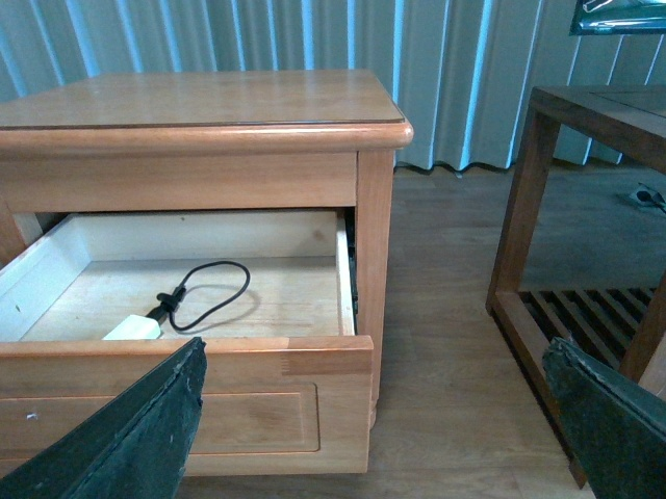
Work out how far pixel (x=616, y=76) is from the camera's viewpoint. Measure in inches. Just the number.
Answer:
59.0
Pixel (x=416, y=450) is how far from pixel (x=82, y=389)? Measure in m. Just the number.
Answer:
0.510
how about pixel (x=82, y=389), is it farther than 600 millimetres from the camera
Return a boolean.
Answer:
false
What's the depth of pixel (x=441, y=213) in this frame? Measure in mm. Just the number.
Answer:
1333
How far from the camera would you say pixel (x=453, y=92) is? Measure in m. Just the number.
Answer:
1.527
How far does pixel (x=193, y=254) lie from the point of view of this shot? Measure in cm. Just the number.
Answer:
54.9
